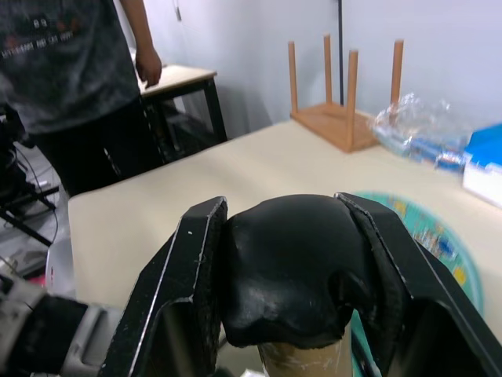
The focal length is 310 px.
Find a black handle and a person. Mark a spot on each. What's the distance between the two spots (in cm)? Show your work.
Black handle: at (286, 271), depth ≈ 6.5 cm
Person: at (79, 87), depth ≈ 82.5 cm
Offset across the image ≈ 55.5 cm
Depth offset = 82.5 − 6.5 = 76.0 cm
Total distance = √(offset across the image² + depth offset²) = √(55.5² + 76.0²) = 94.1 cm
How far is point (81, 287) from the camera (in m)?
0.452
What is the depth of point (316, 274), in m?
0.064
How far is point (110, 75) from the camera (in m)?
0.853
